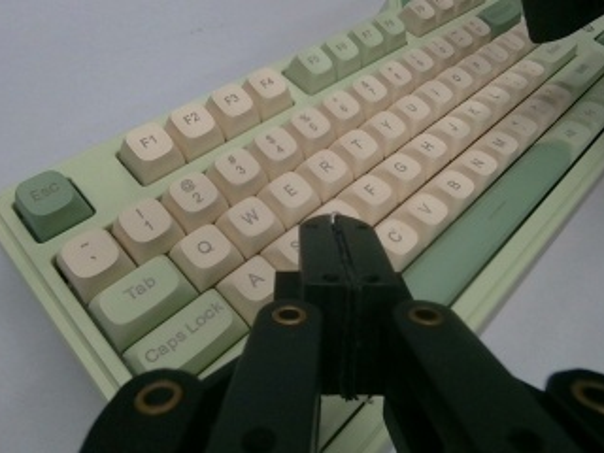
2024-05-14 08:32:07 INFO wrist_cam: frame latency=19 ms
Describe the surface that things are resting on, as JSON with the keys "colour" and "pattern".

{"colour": "pale greyish white", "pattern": "plain"}

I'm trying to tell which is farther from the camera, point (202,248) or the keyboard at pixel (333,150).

The keyboard at pixel (333,150).

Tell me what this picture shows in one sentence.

A black gripper reaches over a light green keyboard with cream and green keys, which sits on a plain pale surface.

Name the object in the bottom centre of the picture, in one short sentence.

It is a black robotic gripper with brass-coloured rings at its joints.

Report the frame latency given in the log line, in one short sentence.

The frame latency is 19 ms.

